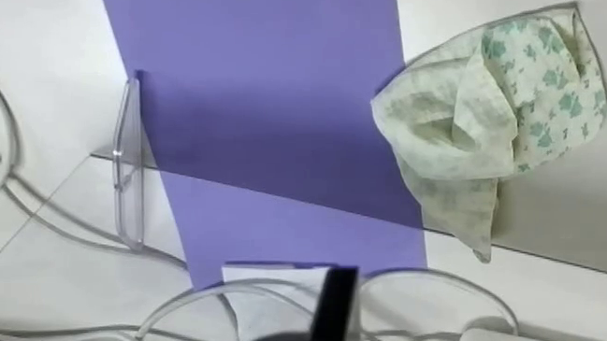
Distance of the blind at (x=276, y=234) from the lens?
not in the image
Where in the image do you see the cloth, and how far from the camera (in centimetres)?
(x=495, y=114), 57.9 cm
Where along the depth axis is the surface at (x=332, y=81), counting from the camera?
64.8 cm
